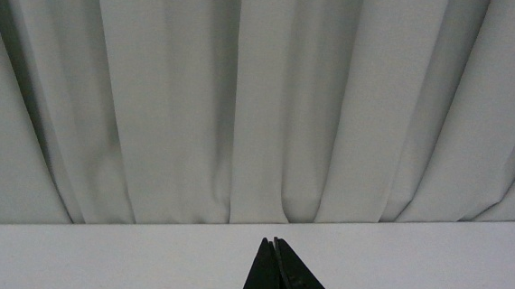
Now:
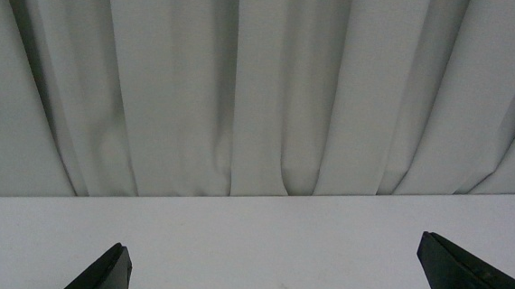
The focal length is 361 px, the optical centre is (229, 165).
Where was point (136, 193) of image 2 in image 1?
[134, 221]
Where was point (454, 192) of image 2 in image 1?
[458, 220]
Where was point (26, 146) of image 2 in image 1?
[19, 175]
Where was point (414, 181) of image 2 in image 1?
[418, 208]
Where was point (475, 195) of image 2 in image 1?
[480, 222]
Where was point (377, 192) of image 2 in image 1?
[379, 220]
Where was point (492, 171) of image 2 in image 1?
[498, 201]
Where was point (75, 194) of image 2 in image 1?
[71, 222]
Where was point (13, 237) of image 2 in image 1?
[5, 269]
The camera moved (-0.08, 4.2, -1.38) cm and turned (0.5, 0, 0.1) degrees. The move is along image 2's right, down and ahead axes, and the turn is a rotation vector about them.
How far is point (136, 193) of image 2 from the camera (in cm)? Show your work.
In image 1: (134, 221)
Lens distortion: small
Corrected for the turn = (134, 221) rotated by (-0.5, 0, -0.1) degrees = (134, 224)
Shift in y = 224 - 193 = 31 px
Pixels from centre = 224 - 165 = 59 px
Depth = (focal length * move down - pixels from centre * move ahead) / shift = (361 * 4.2 - 59 * (-1.38)) / 31 = (1516.2 - (-81.42)) / 31 = 1597.62 / 31 = 51.5 cm
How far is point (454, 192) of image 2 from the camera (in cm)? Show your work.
In image 1: (458, 220)
Lens distortion: small
Corrected for the turn = (458, 220) rotated by (-0.5, 0, -0.1) degrees = (458, 223)
Shift in y = 223 - 192 = 31 px
Pixels from centre = 223 - 165 = 58 px
Depth = (focal length * move down - pixels from centre * move ahead) / shift = (361 * 4.2 - 58 * (-1.38)) / 31 = (1516.2 - (-80.04)) / 31 = 1596.24 / 31 = 51.5 cm
